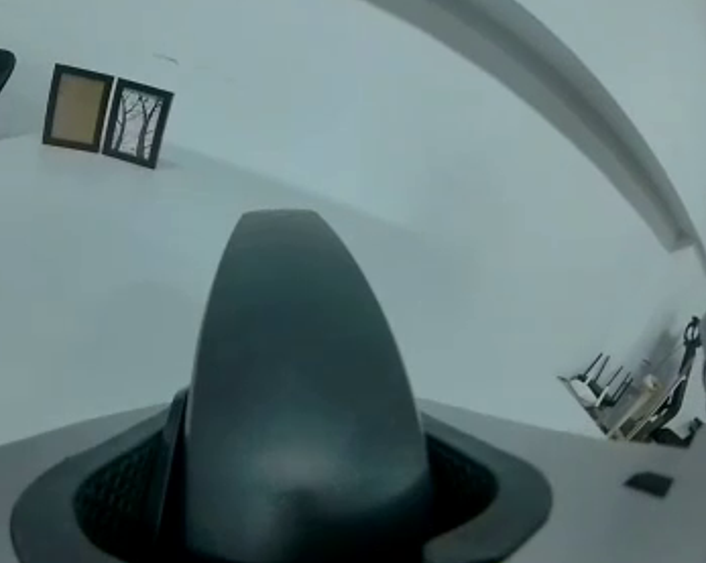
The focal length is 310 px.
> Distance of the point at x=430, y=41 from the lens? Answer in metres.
~0.748 metres
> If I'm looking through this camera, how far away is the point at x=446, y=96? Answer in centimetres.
~83.8 centimetres
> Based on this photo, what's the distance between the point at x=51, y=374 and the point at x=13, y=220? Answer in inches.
~8.0 inches
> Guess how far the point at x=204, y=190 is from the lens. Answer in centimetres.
~49.7 centimetres
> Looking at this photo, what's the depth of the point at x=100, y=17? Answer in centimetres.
~47.9 centimetres
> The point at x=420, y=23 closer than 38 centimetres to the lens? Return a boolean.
False
